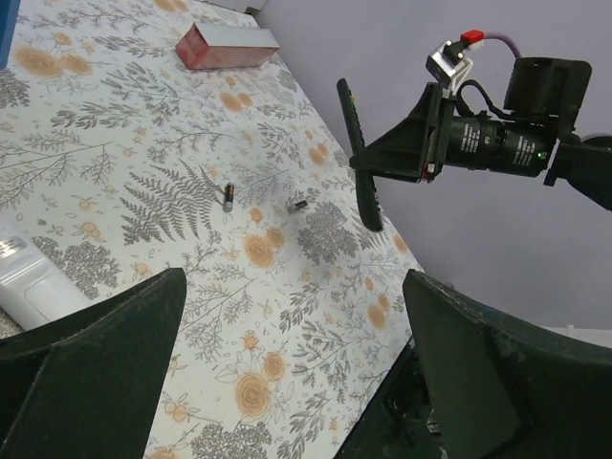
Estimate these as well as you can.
**How much farther away does the point at (342, 329) sit than the point at (567, 415)?**
44.4 cm

**Distance from the point at (566, 368) to the point at (66, 66)?**
50.8 cm

**closest to cam between the point at (66, 66) and the point at (183, 26)?**
the point at (66, 66)

